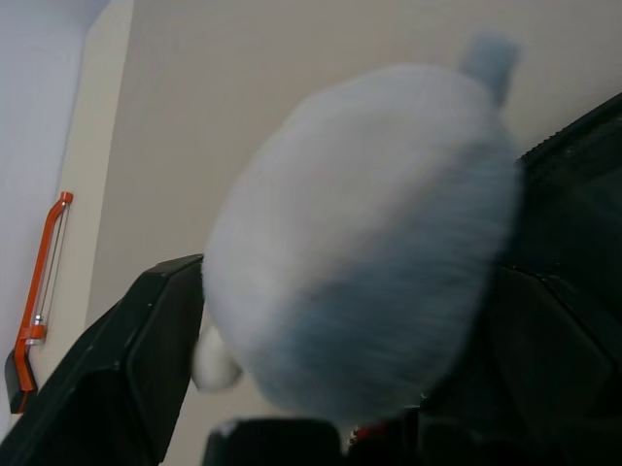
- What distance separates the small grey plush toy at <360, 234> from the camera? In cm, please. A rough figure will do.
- About 7 cm
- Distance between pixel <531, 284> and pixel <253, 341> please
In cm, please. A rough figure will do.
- About 6 cm
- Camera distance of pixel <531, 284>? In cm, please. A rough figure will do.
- About 8 cm
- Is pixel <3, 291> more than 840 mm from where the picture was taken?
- No
